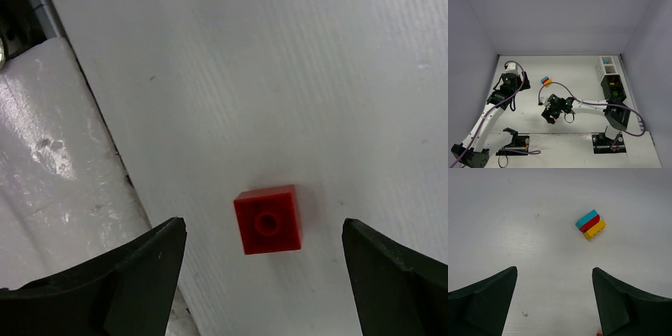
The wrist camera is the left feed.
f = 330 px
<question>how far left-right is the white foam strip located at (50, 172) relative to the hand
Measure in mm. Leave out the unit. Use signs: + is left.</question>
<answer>144</answer>
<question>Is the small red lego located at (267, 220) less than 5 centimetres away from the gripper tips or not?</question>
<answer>Yes</answer>
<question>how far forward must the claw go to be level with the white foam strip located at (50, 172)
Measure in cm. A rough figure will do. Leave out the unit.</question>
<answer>6</answer>
